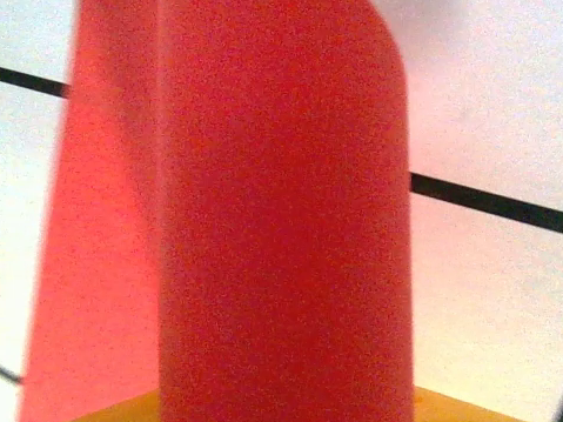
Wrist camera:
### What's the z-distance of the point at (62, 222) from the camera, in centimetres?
13.4 centimetres

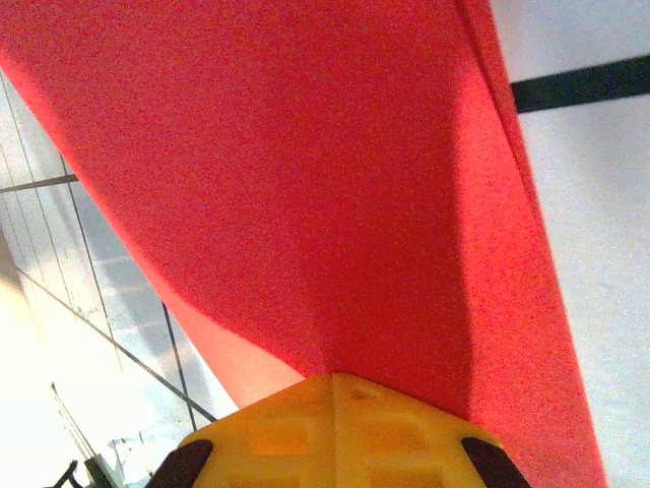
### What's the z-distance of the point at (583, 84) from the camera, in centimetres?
4.5 centimetres

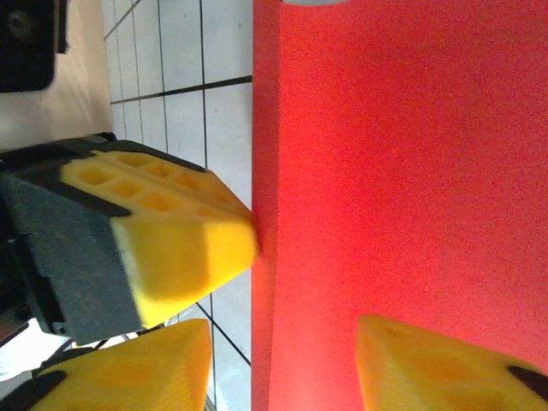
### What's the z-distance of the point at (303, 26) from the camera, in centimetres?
15.3 centimetres

